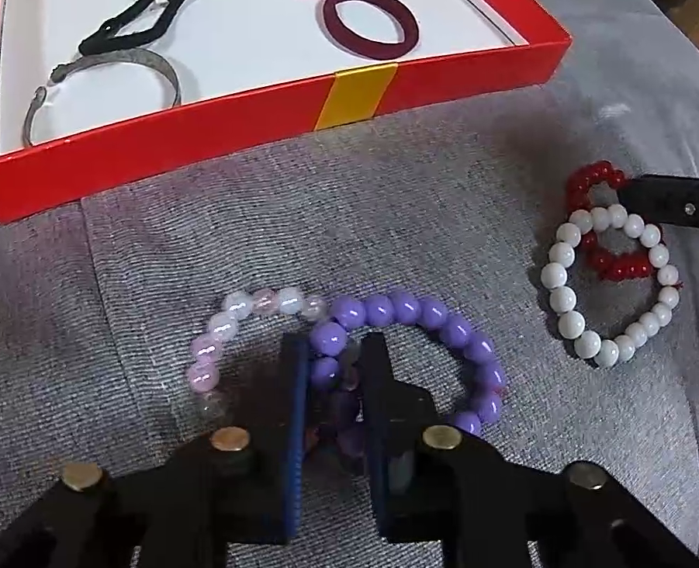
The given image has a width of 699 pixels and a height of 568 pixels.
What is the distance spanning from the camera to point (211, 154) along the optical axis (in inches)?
6.03

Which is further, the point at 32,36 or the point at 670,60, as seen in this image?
the point at 670,60

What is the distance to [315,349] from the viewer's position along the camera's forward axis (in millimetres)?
127

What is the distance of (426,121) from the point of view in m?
0.187

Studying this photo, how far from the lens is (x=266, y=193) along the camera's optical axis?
0.153 metres

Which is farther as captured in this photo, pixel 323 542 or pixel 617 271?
pixel 617 271

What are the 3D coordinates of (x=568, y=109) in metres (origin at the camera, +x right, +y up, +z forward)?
(0.117, 0.089, 0.220)

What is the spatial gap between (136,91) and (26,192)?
0.200ft

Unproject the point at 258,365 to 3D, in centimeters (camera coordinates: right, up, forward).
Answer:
(-2.5, -2.3, 12.8)

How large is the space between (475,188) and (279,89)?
8.3 centimetres

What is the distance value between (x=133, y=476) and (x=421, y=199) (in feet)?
0.430

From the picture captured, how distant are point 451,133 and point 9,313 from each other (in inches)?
6.89

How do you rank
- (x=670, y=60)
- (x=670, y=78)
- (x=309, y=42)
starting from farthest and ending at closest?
(x=670, y=60) > (x=670, y=78) > (x=309, y=42)

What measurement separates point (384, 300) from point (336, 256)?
22 mm

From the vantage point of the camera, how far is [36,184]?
4.78 inches

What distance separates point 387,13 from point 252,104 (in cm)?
11.7

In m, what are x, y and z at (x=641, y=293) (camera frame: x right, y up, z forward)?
(0.124, -0.008, 0.174)

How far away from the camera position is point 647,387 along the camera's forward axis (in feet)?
0.515

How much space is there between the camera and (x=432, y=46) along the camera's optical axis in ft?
0.680

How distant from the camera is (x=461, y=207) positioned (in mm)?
170

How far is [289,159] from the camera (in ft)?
0.532

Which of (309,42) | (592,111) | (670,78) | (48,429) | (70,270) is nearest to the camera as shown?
(48,429)
